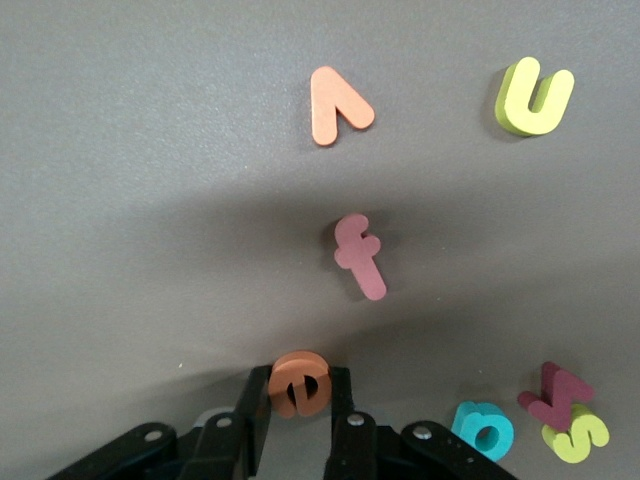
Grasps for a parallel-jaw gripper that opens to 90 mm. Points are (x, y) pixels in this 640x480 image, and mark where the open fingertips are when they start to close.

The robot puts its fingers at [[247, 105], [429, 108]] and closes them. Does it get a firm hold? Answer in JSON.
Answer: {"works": true}

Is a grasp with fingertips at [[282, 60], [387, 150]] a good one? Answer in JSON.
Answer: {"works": true}

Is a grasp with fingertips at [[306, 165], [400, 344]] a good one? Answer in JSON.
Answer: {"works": true}

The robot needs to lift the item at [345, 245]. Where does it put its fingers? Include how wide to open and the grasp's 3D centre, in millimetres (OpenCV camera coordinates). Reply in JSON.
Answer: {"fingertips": [[306, 265], [405, 247]], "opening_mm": 38, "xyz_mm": [13, 5, 148]}

